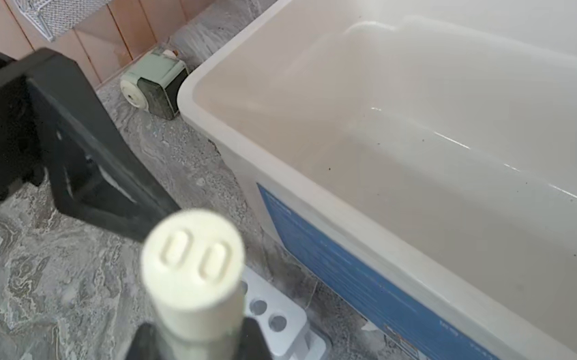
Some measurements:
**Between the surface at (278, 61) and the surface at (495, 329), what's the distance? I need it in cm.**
Straight line: 25.3 cm.

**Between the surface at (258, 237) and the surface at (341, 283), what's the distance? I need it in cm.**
Straight line: 11.3 cm.

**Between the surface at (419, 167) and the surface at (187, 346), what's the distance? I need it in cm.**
Straight line: 42.7 cm.

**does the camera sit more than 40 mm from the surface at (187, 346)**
Yes

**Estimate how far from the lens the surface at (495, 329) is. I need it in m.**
Looks like 0.219 m.

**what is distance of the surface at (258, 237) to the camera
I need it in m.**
The depth is 0.463 m.

